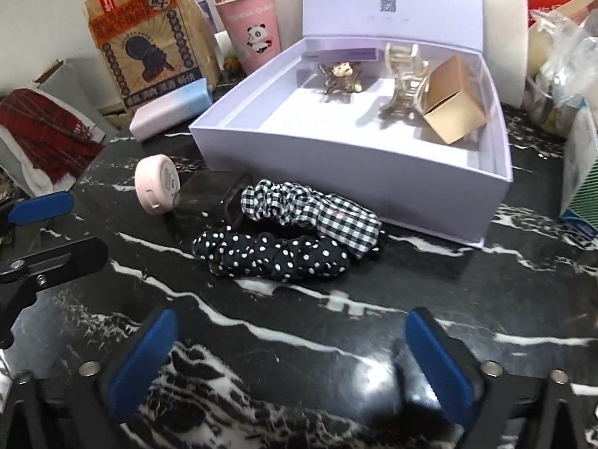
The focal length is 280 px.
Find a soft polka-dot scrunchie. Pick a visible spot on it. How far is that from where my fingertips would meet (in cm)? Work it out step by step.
Where the fingertips would meet: at (294, 303), depth ≈ 12.9 cm
Soft polka-dot scrunchie: at (232, 253), depth ≈ 16.5 cm
Ahead = object depth - fingertip depth = 16.5 - 12.9 = 3.6 cm
Right of the fingertips ≈ -3.7 cm
Down from the fingertips ≈ -2.0 cm
Distance = √(ahead² + right² + down²) = √(3.6² + (-3.7)² + (-2.0)²) = 5.5 cm
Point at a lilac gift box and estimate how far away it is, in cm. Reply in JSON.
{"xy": [262, 136], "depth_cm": 17.4}
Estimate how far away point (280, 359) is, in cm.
14.1
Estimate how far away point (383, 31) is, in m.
0.257
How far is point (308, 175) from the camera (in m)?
0.183
